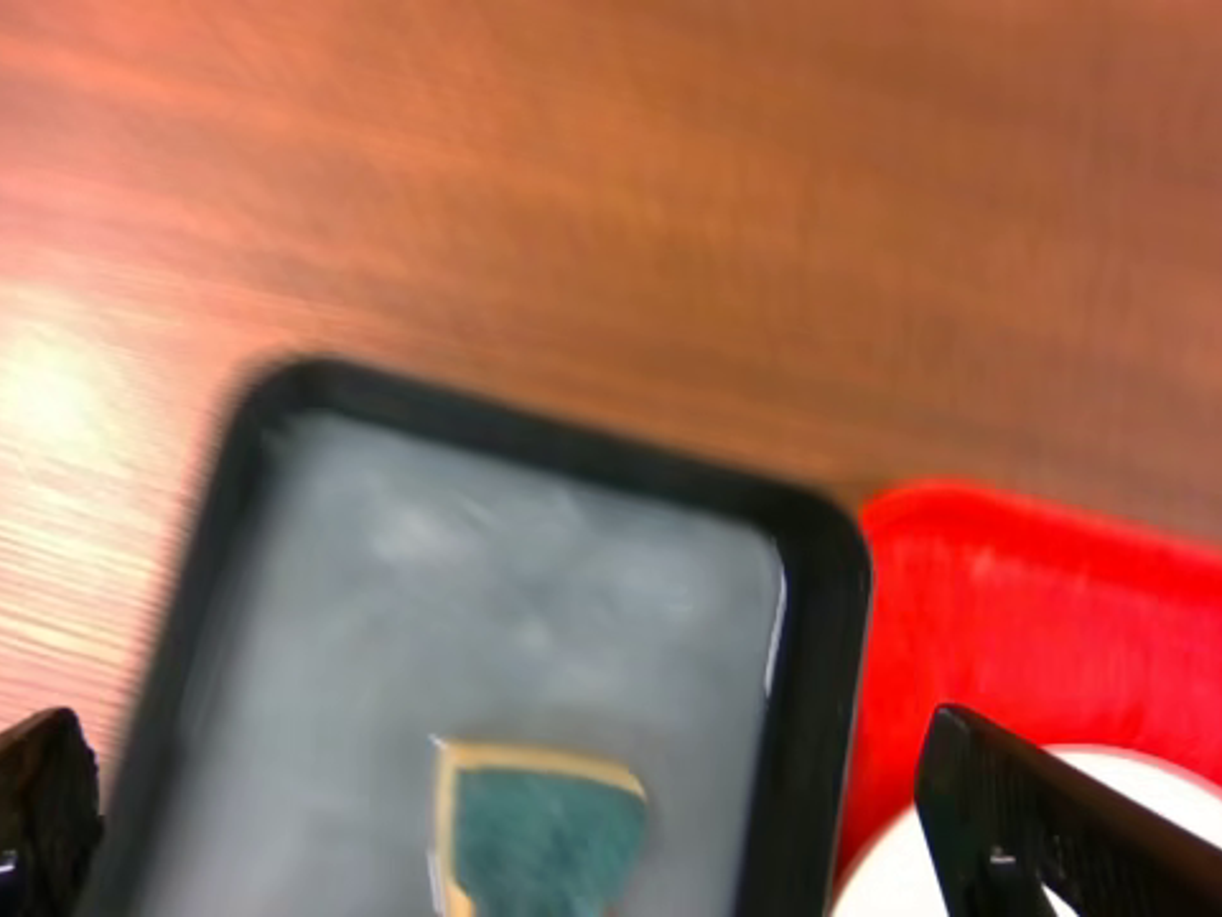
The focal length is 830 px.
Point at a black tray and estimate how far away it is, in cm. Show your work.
Position in the image: (810, 666)
Edge pixels: (162, 631), (851, 724)
Apparent size = sqrt((851 - 162)^2 + (724 - 631)^2) = 695 px
Actual size ≈ 18.8 cm
Depth = focal length * actual size / apparent size = 830 * 18.8 / 695 = 22.5 cm
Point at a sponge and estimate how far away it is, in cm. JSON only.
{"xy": [540, 829], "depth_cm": 24.6}
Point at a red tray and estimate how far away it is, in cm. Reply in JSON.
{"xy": [1118, 612], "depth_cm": 28.2}
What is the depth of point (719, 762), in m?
0.256
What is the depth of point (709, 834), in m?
0.251
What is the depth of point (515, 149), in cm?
29.5
